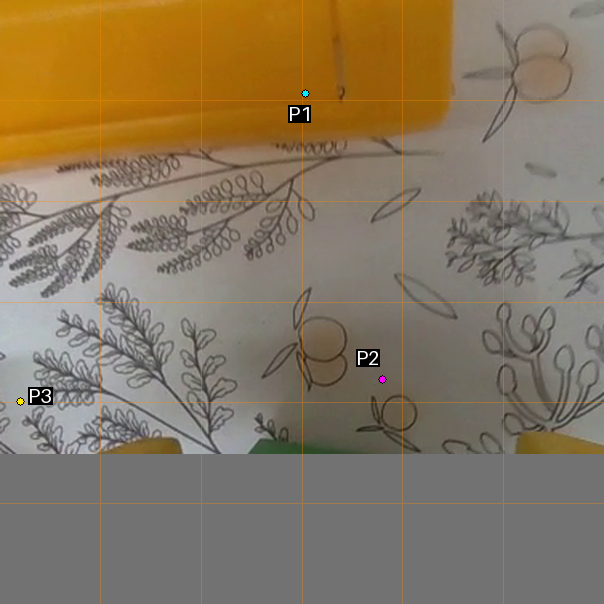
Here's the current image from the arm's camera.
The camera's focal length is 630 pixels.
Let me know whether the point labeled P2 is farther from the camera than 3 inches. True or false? True.
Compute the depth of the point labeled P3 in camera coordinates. ~5.2 inches.
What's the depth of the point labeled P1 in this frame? ~3.6 inches.
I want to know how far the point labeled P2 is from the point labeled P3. ~3.0 inches.
